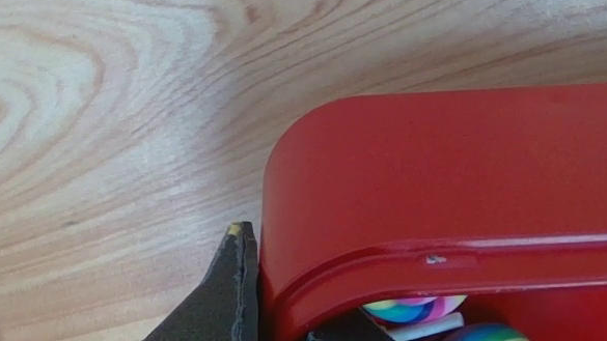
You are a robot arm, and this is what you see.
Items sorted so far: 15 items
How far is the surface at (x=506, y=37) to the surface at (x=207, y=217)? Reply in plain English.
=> Straight line: 9.7 cm.
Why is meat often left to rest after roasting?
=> Resting lets the juices settle back through the meat so it stays moist when cut.
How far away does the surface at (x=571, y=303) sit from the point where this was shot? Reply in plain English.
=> 17.3 cm, roughly.
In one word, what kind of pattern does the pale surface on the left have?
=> Woodgrain
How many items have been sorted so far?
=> 15 items
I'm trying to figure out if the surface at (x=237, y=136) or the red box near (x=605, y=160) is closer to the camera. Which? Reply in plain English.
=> The red box near (x=605, y=160).
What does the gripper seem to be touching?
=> It seems to be touching the edge of a red container.
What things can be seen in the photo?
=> A red container, colourful round items, a dark gripper and a wooden surface
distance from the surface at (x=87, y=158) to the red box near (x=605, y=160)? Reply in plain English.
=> ~13.7 cm
